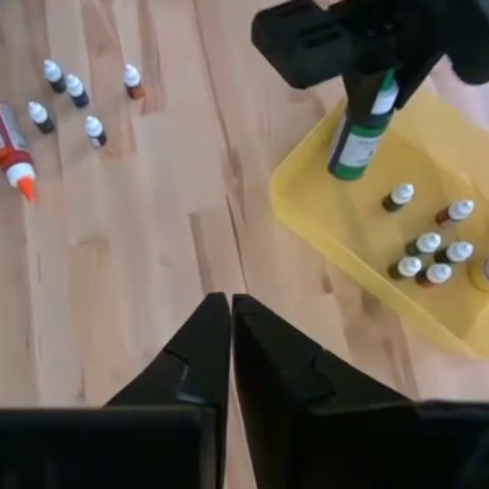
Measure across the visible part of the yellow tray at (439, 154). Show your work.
Physical size ~ 19.3 cm
Edges: (371, 292), (484, 130)
Size in pixels = sqrt((484 - 371)**2 + (292 - 130)**2) = 198 px
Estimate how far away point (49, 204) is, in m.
0.49
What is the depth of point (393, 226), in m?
0.47
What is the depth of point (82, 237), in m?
0.48
